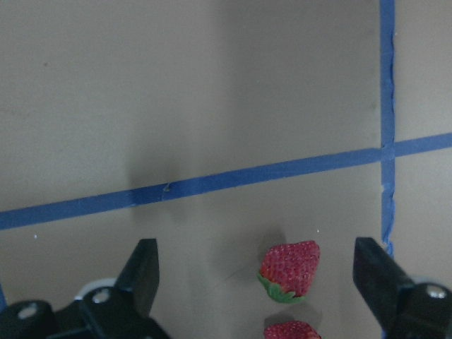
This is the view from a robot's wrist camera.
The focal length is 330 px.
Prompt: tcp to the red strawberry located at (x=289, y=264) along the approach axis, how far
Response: The red strawberry located at (x=289, y=264): 2.0 centimeters.

